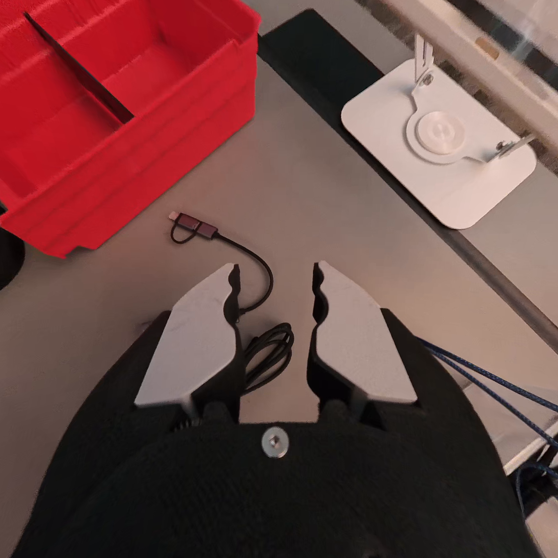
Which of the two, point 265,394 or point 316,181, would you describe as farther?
point 316,181

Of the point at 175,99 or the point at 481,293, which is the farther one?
the point at 481,293

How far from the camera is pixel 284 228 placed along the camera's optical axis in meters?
0.285

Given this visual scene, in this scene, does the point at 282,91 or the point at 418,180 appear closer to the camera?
the point at 418,180

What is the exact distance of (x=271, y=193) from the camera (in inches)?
11.57

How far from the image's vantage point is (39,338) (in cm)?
25.6

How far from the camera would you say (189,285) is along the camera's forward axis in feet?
0.885

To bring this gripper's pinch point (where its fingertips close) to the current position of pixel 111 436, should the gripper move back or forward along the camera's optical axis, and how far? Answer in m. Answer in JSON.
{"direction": "back", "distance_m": 0.090}

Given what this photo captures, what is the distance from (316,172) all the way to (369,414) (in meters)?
0.295

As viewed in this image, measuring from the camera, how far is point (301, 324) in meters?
0.262

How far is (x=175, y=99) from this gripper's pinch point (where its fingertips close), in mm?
184

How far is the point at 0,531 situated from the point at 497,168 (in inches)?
26.14

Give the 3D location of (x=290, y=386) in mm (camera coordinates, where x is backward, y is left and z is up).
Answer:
(-249, -12, -115)

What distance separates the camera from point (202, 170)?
29.9 cm

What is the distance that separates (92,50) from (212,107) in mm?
200

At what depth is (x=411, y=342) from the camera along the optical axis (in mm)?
78

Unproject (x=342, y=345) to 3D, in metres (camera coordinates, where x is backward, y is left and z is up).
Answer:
(-0.078, -0.021, -0.022)

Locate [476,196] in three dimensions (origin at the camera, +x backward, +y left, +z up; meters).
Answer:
(-0.292, -0.247, 0.103)

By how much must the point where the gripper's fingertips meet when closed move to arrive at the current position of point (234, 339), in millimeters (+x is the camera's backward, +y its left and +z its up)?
(65, 14, -28)

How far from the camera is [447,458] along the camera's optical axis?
5.1 cm

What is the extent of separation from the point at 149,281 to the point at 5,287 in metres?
0.162

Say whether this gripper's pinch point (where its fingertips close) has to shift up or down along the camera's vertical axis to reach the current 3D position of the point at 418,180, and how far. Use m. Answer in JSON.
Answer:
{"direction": "up", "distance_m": 0.117}

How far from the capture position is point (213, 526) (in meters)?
0.040

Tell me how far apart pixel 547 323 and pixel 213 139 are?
44.1 cm

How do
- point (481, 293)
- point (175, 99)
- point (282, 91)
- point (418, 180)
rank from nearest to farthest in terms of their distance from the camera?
point (175, 99) < point (481, 293) < point (418, 180) < point (282, 91)

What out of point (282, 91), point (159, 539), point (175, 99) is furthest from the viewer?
point (282, 91)

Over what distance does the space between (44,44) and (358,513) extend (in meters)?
0.464
